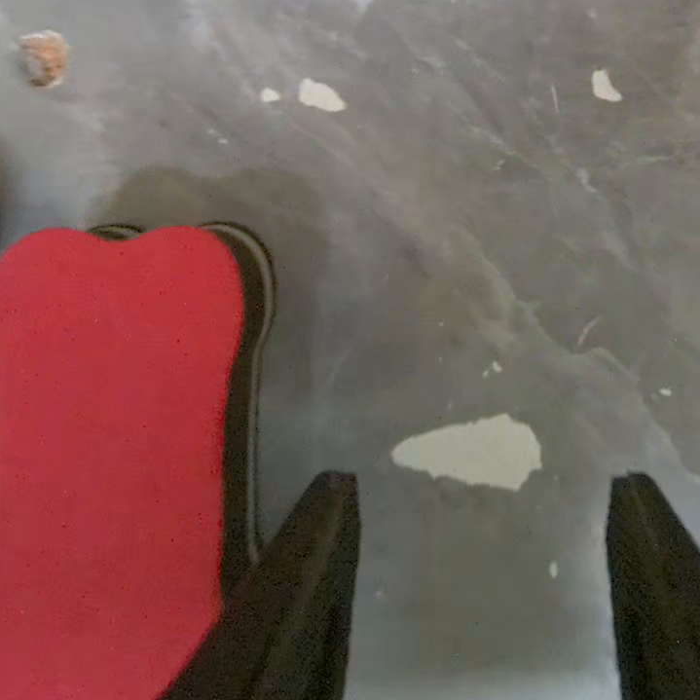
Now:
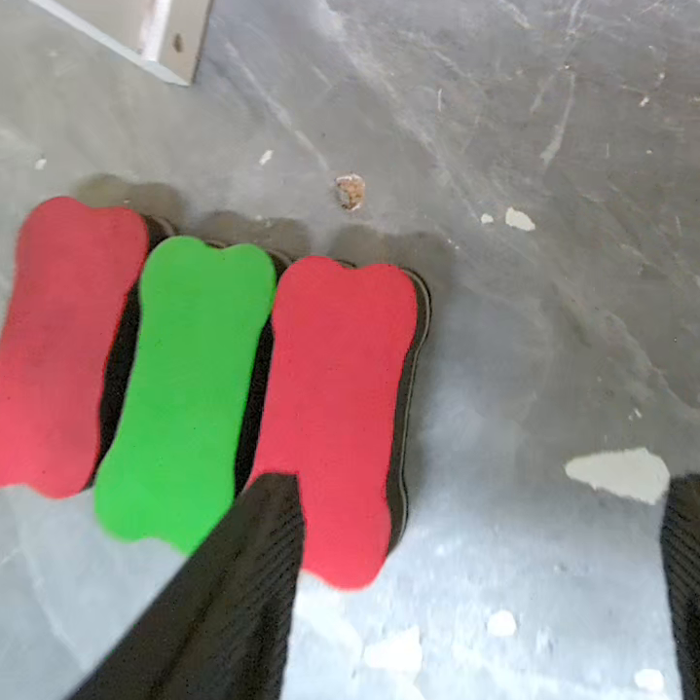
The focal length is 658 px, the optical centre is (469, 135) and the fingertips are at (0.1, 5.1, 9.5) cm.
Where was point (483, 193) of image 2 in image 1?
[263, 56]
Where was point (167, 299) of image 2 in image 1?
out of view
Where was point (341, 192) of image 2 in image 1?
[29, 59]
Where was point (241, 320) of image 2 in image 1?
out of view
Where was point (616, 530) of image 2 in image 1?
[464, 531]
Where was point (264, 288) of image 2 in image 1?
out of view
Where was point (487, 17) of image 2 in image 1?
out of view
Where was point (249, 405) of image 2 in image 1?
out of view
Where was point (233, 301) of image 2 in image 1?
out of view
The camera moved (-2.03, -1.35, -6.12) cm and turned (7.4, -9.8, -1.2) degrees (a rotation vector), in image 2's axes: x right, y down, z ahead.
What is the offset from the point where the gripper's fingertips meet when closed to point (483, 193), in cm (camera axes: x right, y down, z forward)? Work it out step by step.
Match in image 1: (263, 56)
Lens distortion: small
Corrected for the turn = (263, 56) rotated by (-7.4, 9.8, 1.2) degrees = (383, 140)
Shift in x = 383 - 483 = -100 px
Pixels from centre = 383 - 469 = -86 px
Depth = (focal length * move right - pixels from centre * move ahead) / shift = (658 * (-2.03) - (-86) * (-6.12)) / (-100) = (-1335.74 - 526.32) / (-100) = -1862.06 / (-100) = 18.6 cm
Right of the camera = (x - centre x) * depth / focal length = (483 - 469) * 18.6 / 658 = 0.4 cm
Down from the camera = (y - centre y) * depth / focal length = (193 - 135) * 18.6 / 658 = 1.6 cm
From the fingertips = (right, down, depth) - fingertips = (0.4, 1.6, 18.6) - (0.1, 5.1, 9.5) = (0.3, -3.5, 9.1) cm
Is that point where the fingertips would close? no
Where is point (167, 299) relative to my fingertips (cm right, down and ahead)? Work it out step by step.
Match in image 1: out of view, so can't triangulate
Depth by eye: about 17.2 cm
Right of the camera: about -7.9 cm
Down from the camera: about 4.0 cm
From the fingertips = (right, down, depth) - fingertips = (-7.9, 4.0, 17.2) - (0.1, 5.1, 9.5) = (-8.0, -1.1, 7.7) cm
Is that point where the fingertips would close? no
